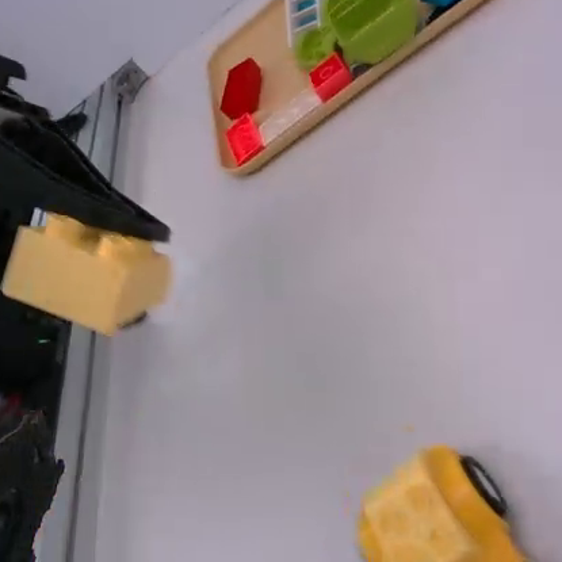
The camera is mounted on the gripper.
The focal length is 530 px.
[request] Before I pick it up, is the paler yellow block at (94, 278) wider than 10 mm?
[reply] Yes.
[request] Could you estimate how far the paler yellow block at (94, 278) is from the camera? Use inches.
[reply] It's about 5.4 in away.
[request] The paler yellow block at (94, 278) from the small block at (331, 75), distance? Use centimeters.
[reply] Roughly 33.2 cm.
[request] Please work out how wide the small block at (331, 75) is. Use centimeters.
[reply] It's about 3.1 cm across.
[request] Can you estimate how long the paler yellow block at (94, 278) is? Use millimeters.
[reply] I'd say 43 mm.
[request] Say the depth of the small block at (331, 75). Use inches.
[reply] Maybe 16.8 in.
